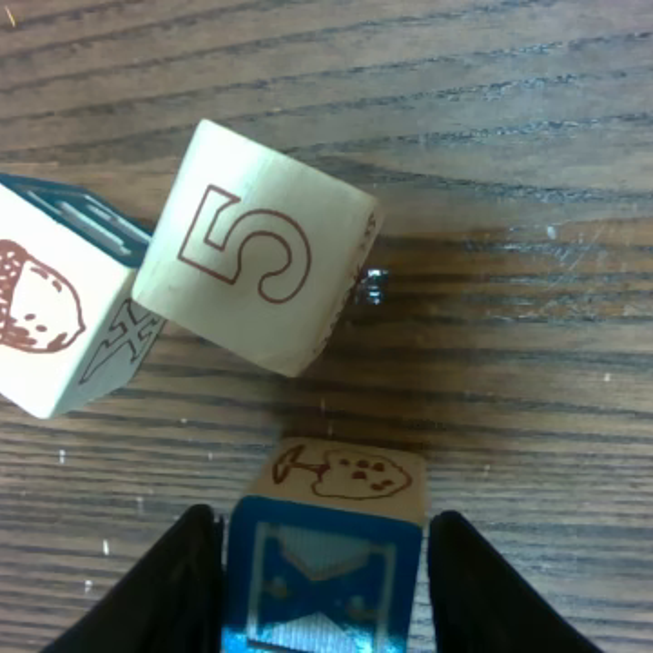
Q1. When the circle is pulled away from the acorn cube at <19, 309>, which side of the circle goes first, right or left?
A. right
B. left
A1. A. right

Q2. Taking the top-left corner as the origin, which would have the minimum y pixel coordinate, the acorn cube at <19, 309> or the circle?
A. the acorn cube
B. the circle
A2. A. the acorn cube

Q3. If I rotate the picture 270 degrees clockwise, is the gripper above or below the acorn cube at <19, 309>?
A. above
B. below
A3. A. above

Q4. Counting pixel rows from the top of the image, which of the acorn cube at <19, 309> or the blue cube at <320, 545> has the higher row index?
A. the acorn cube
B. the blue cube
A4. B. the blue cube

